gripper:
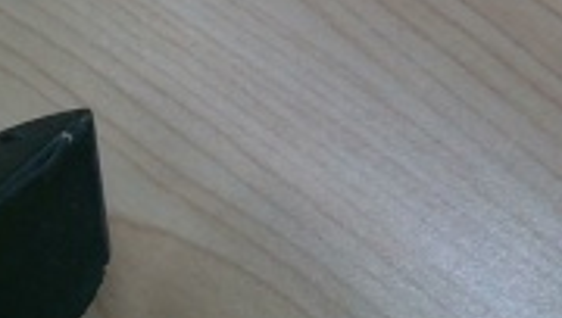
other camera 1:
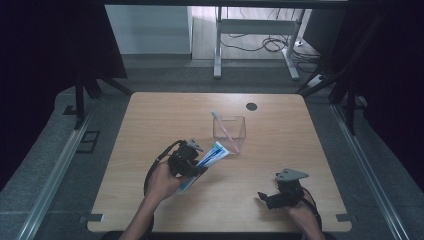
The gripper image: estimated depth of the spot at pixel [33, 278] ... 7.8 cm
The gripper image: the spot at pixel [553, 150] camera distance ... 11.1 cm
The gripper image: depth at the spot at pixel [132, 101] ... 12.5 cm
